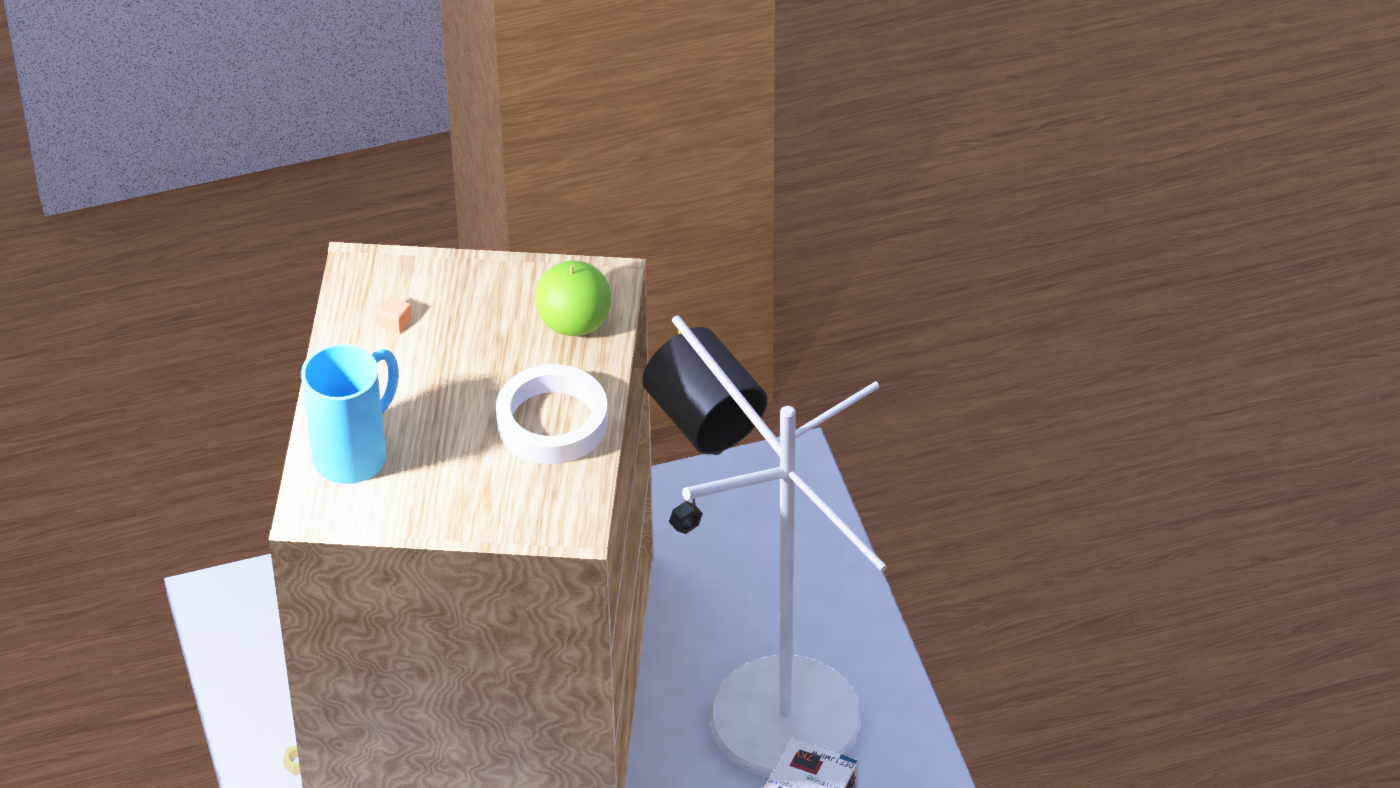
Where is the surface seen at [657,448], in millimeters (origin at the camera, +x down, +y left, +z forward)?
(72, 56, 5402)

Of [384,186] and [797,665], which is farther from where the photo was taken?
[384,186]

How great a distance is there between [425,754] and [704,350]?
1.529ft

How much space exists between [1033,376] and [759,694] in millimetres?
1510

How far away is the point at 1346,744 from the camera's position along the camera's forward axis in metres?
5.060

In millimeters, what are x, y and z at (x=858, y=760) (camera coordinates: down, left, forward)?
(348, -150, 3879)

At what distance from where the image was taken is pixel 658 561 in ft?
13.765

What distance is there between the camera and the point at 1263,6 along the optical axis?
5.973 meters

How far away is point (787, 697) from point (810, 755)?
0.142 m

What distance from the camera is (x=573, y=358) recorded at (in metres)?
3.798

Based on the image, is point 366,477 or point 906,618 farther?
point 906,618

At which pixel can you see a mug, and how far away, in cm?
(347, 410), 362.5 cm

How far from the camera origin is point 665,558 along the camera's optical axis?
4198 millimetres

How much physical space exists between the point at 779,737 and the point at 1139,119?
79.14 inches

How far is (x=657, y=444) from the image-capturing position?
5.407 metres

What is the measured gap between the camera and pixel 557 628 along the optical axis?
3.710 metres

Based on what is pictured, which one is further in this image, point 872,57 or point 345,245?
point 872,57

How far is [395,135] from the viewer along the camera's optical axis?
5.784 m
